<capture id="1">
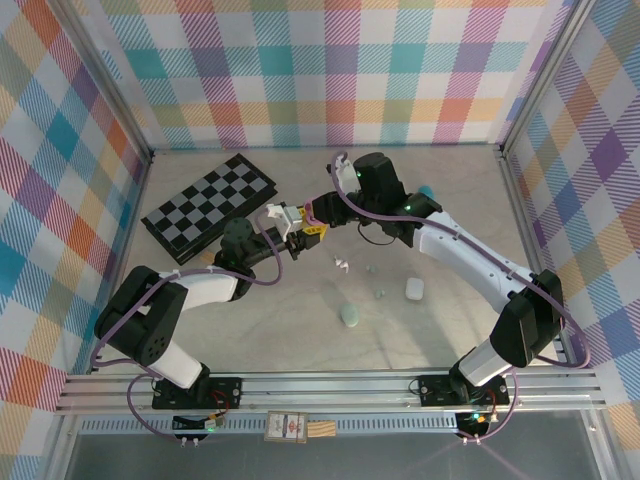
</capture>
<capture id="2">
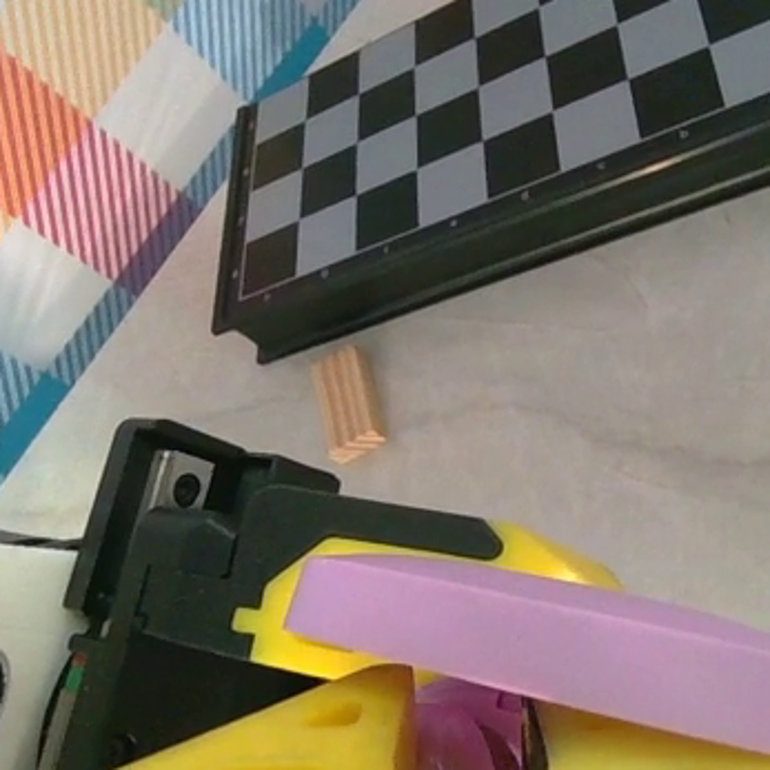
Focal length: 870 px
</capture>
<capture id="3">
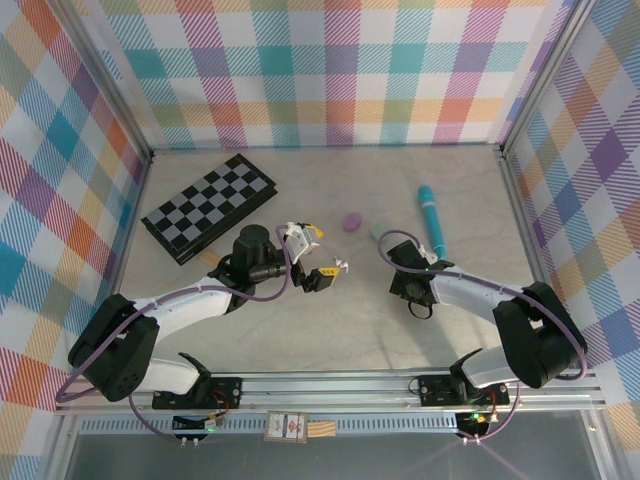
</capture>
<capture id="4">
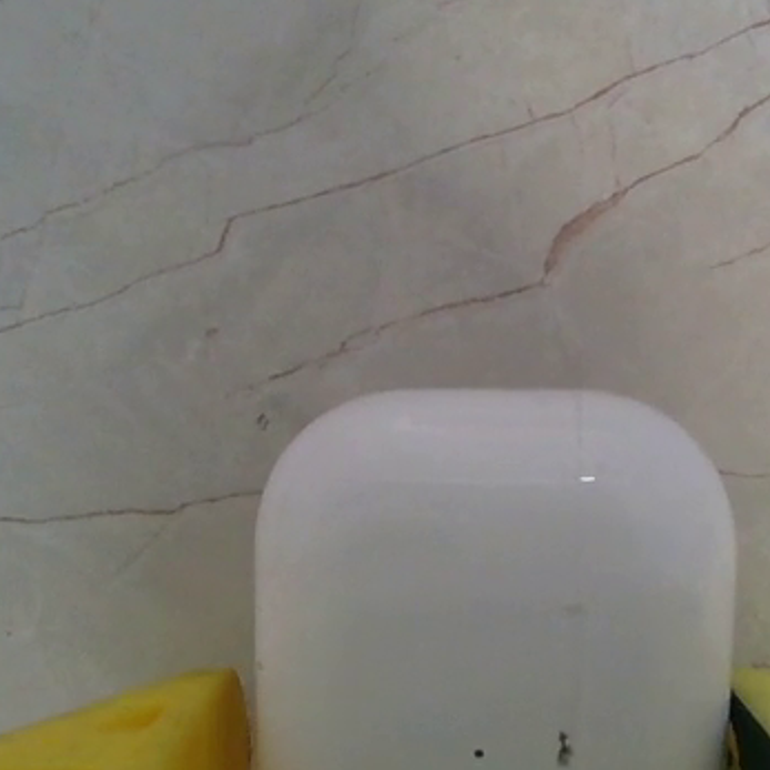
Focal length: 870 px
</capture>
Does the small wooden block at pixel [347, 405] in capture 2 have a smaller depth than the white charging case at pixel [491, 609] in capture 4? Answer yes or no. no
